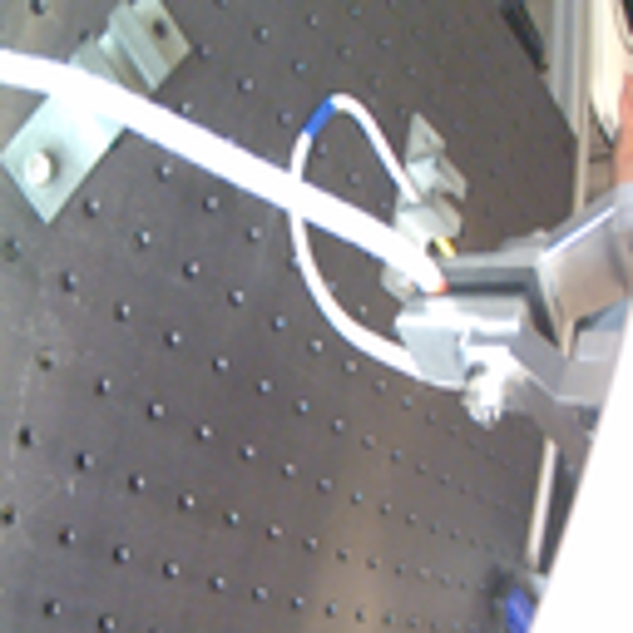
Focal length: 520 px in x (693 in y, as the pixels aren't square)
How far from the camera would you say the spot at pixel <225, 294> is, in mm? Around 241 mm.
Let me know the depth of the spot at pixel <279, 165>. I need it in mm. Roughly 259 mm from the viewpoint.
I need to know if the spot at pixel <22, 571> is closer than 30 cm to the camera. Yep
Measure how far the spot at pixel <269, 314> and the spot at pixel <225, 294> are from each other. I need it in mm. Around 26 mm, point to point.
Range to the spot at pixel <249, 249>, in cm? I'd estimate 24.9 cm.
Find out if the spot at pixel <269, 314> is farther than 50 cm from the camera Nope
